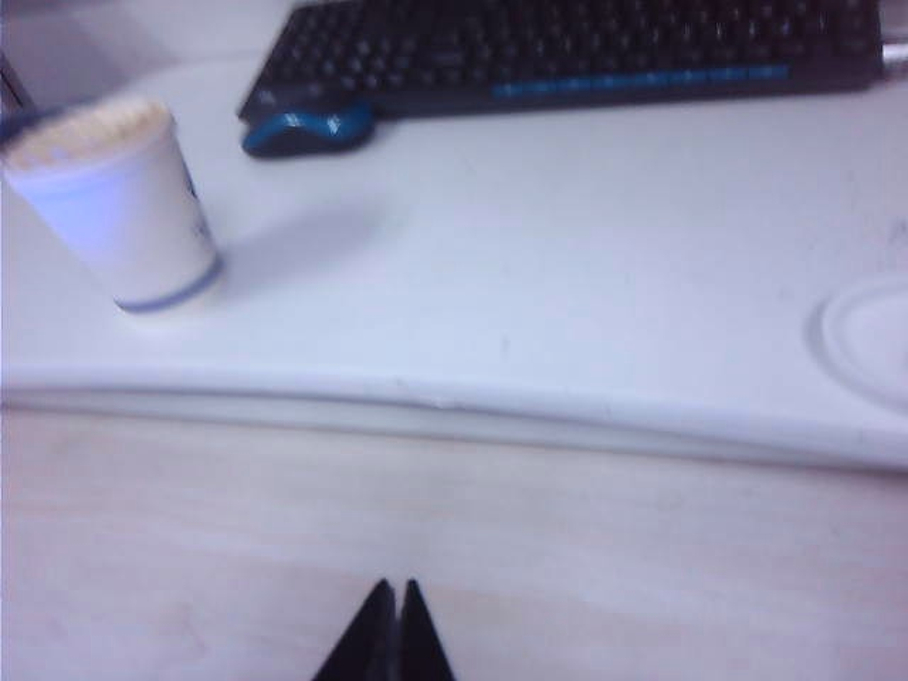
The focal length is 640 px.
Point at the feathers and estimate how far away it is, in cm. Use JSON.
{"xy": [90, 131], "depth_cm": 30.3}
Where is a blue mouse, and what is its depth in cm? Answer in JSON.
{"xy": [305, 128], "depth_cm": 43.1}
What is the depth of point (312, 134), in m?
0.432
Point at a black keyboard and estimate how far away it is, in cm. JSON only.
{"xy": [566, 48], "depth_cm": 43.3}
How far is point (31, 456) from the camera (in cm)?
36.0
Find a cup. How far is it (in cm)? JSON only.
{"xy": [121, 213], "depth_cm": 27.8}
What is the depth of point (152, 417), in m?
0.367
